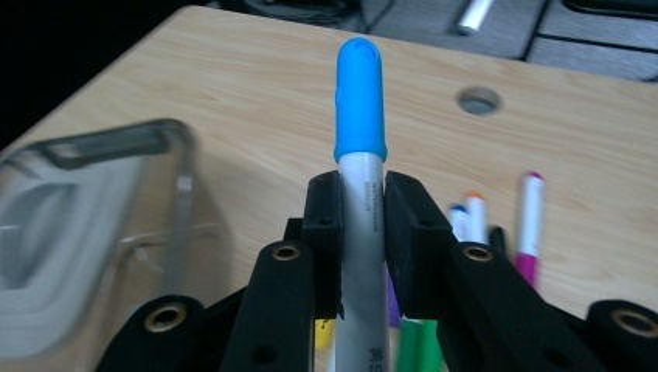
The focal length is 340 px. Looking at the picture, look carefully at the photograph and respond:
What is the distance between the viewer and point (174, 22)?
602mm

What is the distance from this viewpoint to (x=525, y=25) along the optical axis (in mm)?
1406

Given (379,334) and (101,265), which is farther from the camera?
(101,265)

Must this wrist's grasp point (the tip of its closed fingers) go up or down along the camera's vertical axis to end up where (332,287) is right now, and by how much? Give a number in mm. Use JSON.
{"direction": "down", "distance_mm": 18}

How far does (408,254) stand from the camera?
0.255 ft

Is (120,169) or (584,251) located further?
(120,169)

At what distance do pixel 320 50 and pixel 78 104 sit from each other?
371mm

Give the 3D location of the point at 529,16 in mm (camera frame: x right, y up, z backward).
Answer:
(866, 727, -1437)

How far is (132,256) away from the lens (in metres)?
0.339

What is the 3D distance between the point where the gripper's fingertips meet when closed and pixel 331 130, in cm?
29.7

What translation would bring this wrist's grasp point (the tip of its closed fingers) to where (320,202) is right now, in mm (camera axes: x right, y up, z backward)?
(-11, 2, 25)

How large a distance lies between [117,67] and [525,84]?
1.966ft

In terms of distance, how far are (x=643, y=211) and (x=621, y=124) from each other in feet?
0.346

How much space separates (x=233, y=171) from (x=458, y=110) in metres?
0.269

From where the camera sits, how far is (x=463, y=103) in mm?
397

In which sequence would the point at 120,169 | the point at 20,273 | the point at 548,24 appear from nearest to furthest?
the point at 20,273
the point at 120,169
the point at 548,24

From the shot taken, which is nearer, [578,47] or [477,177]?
[477,177]

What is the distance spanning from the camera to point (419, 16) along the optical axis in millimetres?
1548

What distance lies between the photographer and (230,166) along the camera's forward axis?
0.390 meters

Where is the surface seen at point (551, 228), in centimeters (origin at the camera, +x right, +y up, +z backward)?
(19.8, -3.9, -29.7)

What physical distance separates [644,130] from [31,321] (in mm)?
622

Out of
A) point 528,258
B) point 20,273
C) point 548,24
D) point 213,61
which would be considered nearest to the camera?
point 528,258

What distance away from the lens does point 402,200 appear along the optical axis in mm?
87

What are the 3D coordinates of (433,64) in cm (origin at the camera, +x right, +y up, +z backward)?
(13.8, 15.9, -44.1)

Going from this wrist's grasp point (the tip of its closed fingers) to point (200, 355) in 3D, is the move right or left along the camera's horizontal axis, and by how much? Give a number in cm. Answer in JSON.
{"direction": "left", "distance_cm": 3.1}

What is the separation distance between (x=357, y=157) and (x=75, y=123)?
52.9 centimetres

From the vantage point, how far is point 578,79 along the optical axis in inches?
15.44
